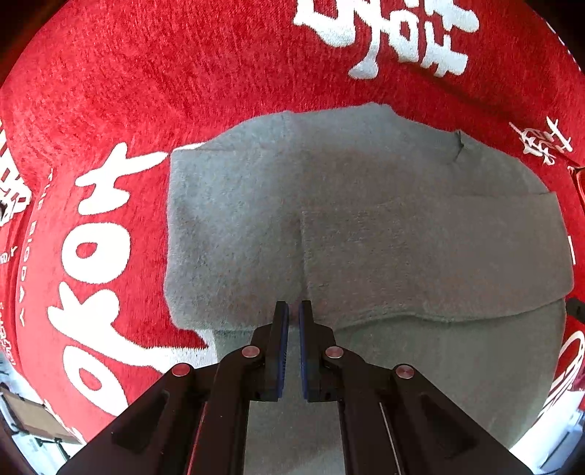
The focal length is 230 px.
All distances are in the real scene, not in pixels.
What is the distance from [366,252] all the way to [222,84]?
0.704ft

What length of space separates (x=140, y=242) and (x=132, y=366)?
0.110 meters

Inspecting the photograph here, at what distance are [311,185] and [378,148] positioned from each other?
0.083 metres

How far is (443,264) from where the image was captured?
0.512 feet

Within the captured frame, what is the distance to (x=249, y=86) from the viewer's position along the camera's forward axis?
18.6cm

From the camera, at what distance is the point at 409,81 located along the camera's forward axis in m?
0.167

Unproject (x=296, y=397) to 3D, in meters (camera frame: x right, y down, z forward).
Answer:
(0.001, 0.098, 0.125)

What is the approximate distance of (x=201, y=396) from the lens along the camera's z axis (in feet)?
0.205

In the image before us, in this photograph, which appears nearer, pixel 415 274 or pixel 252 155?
pixel 415 274

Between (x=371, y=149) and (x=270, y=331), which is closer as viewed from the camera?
(x=270, y=331)

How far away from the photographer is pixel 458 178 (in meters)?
0.196

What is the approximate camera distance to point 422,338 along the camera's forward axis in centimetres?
13.9

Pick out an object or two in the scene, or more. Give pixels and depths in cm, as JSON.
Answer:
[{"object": "red cloth", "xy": [183, 73], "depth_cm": 15.4}, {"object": "grey sweater", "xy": [366, 227], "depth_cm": 15.9}]

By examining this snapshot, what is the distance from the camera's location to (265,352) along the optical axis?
82 millimetres

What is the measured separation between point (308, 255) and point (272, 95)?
0.178 metres

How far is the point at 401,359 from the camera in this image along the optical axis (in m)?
0.134

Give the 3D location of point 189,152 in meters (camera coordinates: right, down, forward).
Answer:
(-0.092, -0.085, 0.171)
